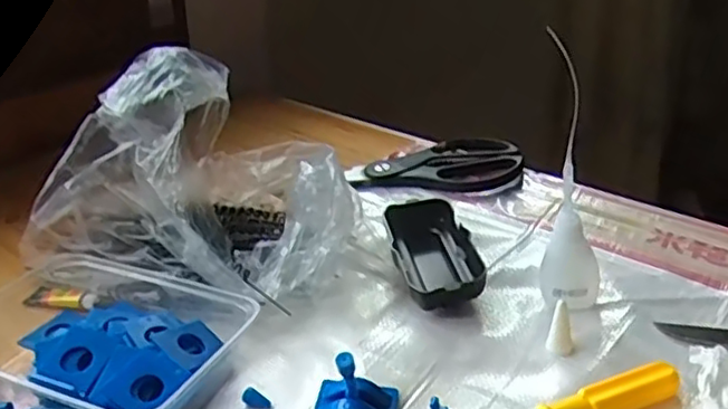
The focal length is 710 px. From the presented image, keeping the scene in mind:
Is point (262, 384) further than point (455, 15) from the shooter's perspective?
No

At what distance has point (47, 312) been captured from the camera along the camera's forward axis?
505 millimetres

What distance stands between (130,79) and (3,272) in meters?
0.191

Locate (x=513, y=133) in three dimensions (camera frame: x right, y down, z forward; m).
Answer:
(0.425, -0.202, 2.014)

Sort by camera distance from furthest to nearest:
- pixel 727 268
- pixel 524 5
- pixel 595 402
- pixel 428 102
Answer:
pixel 428 102
pixel 524 5
pixel 727 268
pixel 595 402

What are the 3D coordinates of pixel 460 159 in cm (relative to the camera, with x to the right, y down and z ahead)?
(8.7, -4.1, 63.4)

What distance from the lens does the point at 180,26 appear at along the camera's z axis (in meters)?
0.812

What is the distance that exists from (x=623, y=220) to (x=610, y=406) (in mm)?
210

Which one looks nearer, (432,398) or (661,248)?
(432,398)

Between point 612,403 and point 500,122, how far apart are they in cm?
165.2

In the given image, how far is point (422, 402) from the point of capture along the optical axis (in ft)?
1.287

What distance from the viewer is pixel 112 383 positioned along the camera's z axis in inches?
15.36

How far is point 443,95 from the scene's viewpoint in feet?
6.224

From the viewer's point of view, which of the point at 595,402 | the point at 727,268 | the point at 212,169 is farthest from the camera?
the point at 212,169

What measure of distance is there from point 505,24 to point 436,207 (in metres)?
1.299

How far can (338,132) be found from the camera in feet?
2.416

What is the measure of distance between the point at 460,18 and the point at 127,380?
1481 millimetres

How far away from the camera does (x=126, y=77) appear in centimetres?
49.6

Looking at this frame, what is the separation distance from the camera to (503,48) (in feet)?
5.811

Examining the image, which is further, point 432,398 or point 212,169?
point 212,169

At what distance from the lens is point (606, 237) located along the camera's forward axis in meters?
0.518

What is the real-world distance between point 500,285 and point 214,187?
265mm

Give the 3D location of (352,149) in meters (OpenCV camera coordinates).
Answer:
(-0.012, -0.056, 0.710)
